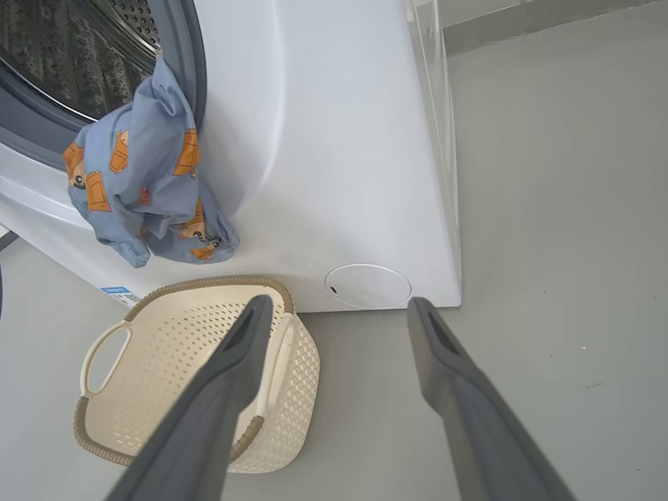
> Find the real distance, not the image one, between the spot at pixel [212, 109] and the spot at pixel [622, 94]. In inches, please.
25.9 in
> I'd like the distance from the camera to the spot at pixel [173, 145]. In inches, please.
10.7 in
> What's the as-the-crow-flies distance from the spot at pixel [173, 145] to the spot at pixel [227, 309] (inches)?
11.2 in
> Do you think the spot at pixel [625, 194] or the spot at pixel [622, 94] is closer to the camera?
the spot at pixel [625, 194]
